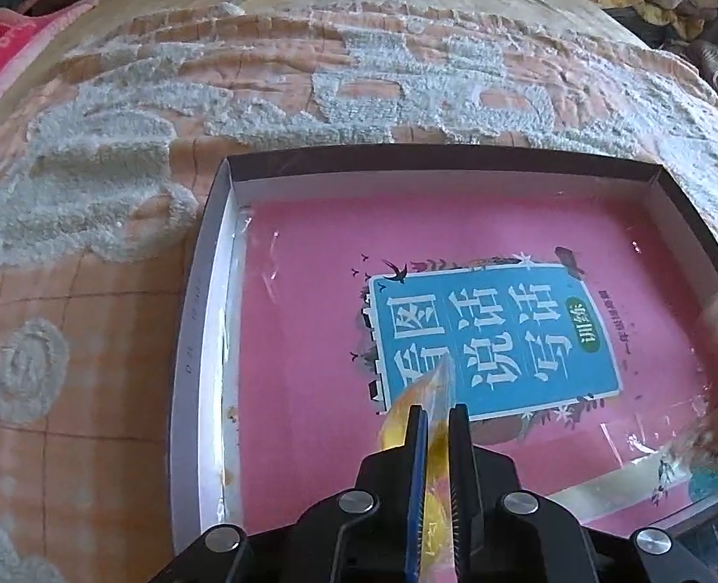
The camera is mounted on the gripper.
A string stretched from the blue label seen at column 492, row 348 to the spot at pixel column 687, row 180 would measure 290 millimetres.
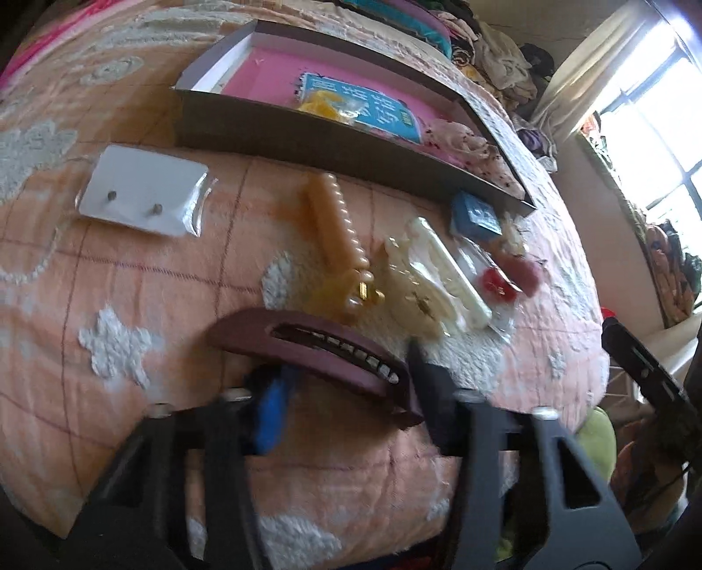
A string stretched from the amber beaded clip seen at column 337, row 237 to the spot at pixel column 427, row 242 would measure 49 millimetres.
